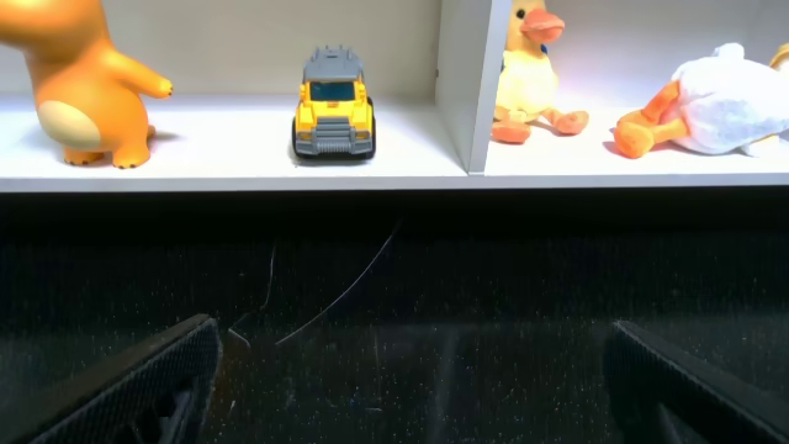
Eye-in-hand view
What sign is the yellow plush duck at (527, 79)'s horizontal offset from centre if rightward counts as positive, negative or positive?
Positive
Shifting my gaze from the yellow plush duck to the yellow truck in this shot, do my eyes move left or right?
Left
